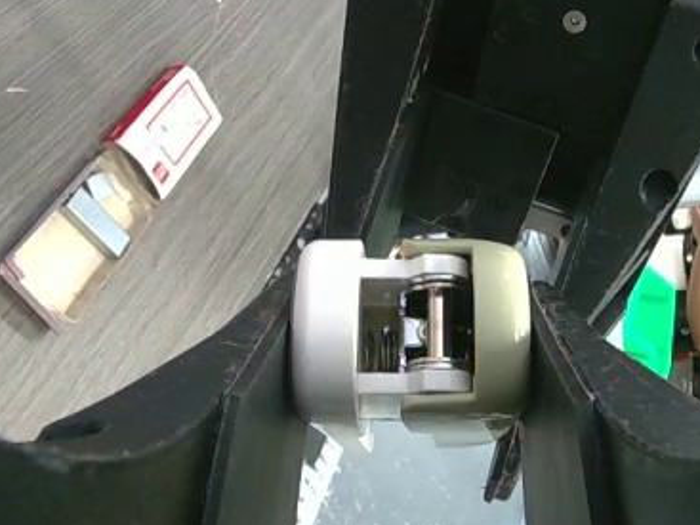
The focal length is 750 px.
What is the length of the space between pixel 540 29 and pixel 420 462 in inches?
19.62

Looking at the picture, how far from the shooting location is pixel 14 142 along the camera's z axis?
0.329m

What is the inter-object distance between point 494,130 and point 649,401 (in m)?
0.107

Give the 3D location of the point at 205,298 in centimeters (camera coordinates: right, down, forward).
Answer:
(-7.8, 1.9, 42.1)

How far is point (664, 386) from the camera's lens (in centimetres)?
8.8

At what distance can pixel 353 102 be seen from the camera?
0.561 ft

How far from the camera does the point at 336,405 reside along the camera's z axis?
113mm

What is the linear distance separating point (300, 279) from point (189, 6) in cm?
35.4

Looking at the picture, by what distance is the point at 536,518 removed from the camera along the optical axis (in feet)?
0.339

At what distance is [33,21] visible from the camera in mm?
339

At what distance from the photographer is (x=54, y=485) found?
0.158 feet

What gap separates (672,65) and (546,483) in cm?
9.5

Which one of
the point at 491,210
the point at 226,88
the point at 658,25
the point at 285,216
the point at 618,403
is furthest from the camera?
the point at 285,216

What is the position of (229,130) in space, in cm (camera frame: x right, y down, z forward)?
(-7.1, -7.9, 45.0)

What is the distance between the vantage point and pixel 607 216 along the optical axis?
162 millimetres

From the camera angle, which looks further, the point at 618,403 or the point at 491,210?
the point at 491,210

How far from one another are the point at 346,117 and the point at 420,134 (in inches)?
0.84

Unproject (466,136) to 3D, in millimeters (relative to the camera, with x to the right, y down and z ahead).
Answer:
(29, -31, 182)

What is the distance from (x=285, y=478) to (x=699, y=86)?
11.1cm

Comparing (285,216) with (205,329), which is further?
(285,216)

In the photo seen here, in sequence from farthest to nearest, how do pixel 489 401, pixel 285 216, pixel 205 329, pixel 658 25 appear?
pixel 285 216 > pixel 205 329 > pixel 658 25 > pixel 489 401

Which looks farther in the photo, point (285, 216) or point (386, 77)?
point (285, 216)

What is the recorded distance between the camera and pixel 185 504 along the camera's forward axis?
6.5cm
